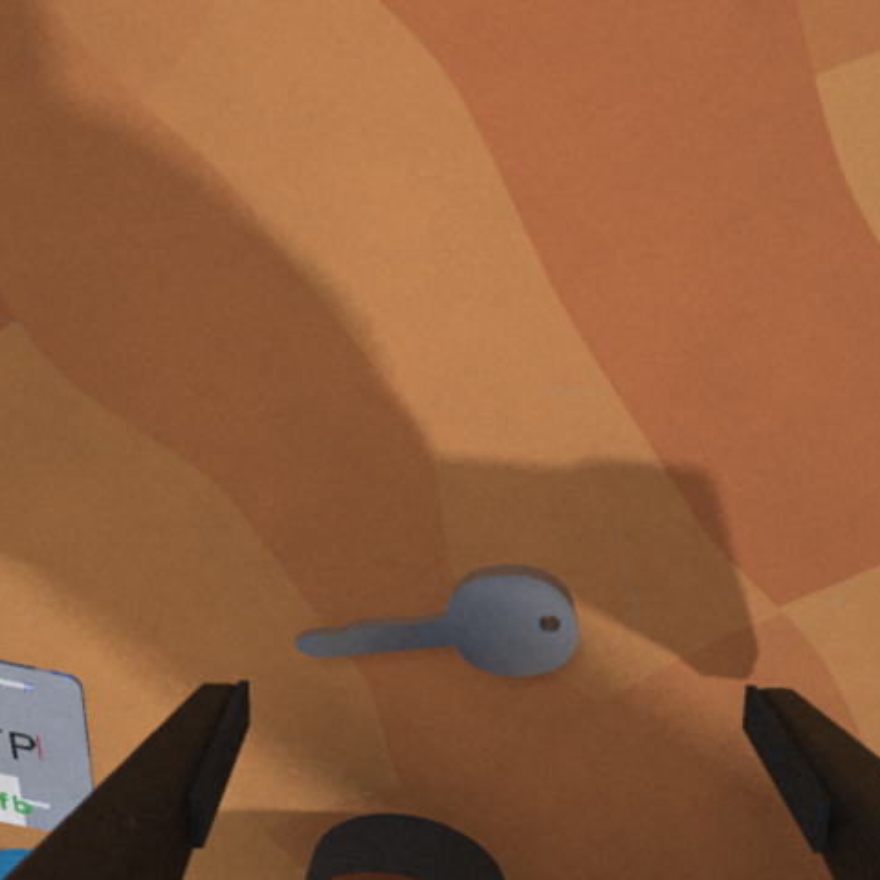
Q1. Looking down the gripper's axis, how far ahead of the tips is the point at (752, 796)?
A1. Around 2.0 centimeters

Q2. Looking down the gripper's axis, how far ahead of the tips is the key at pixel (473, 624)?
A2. Around 1.3 centimeters

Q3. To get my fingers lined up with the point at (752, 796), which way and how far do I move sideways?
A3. Right by 5.2 centimeters

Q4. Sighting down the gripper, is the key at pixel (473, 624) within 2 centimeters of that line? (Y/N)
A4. Y

